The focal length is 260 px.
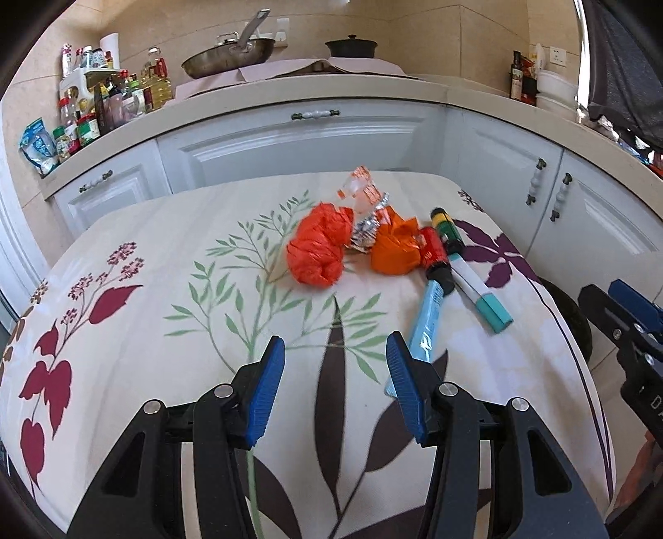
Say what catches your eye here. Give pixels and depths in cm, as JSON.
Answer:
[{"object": "flowered tablecloth", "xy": [124, 249], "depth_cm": 27.4}]

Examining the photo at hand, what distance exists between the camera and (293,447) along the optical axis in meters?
0.12

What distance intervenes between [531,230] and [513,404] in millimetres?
613

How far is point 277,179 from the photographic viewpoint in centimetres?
39.1

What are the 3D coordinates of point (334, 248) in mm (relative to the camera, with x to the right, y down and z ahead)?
(-1, -23, 194)

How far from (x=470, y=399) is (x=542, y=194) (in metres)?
0.60

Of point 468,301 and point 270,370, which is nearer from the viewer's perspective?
point 270,370

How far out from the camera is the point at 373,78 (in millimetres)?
480

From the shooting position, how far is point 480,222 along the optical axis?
0.28 meters

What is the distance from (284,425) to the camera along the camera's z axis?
0.13 m

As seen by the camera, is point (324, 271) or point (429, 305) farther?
point (324, 271)

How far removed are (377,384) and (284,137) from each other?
59.2cm

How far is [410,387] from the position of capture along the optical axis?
8.2 centimetres

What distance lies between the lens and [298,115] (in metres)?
0.50

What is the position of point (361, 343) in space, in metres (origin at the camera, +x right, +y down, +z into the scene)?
(0.018, 0.044, 0.166)

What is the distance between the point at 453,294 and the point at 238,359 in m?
0.17

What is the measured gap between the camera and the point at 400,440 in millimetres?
116

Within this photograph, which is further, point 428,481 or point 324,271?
point 324,271
